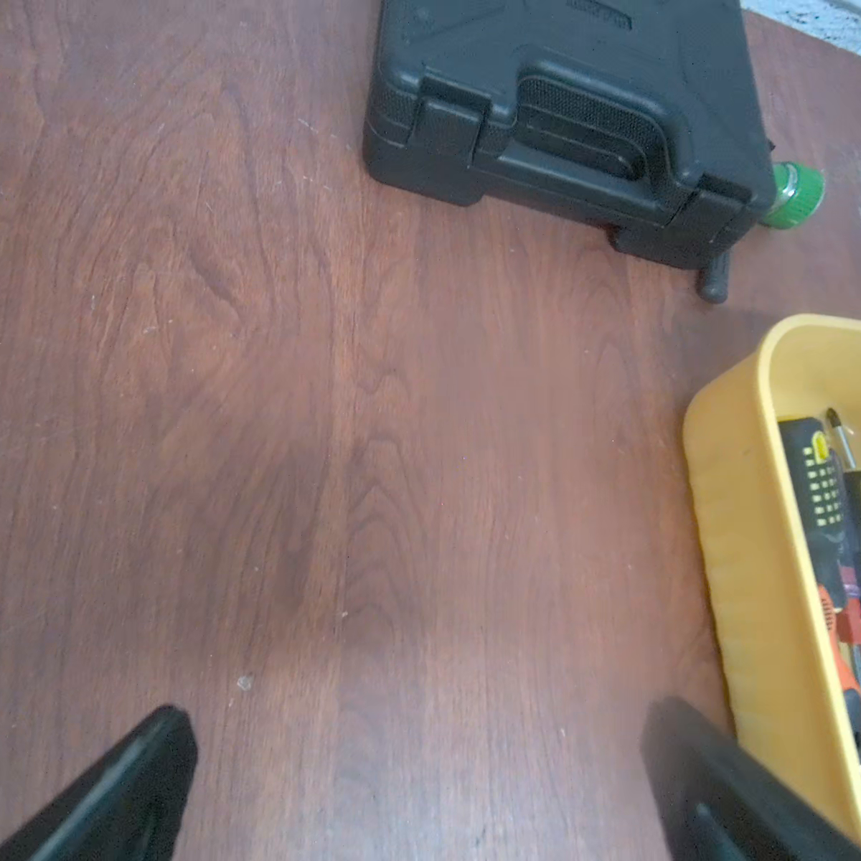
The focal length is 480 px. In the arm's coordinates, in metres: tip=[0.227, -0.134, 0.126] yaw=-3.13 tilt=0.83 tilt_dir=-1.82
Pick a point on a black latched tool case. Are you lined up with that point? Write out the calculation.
Black latched tool case: at (581, 109)
Where the gripper would land, going straight down: (350, 662)
Offset right in the picture ~ 0.105 m
Offset up in the picture ~ 0.259 m
Picture right, in the arm's axes = (cos(yaw), sin(yaw)) = (cos(-3.13), sin(-3.13)) = (-1.000, -0.012)
Picture up, in the arm's axes = (-sin(yaw), cos(yaw)) = (0.012, -1.000)
Move = offset right * picture right + offset up * picture up = 0.105 * (-1.000, -0.012) + 0.259 * (0.012, -1.000) = (-0.102, -0.260) m
Goal = tip + move = (0.227, -0.134) + (-0.102, -0.260) = (0.125, -0.394) m
Distance to move = sqrt((-0.102)**2 + (-0.260)**2) = 0.279 m
Lined up (within 0.02 m)? 0.279 >= 0.02, so no
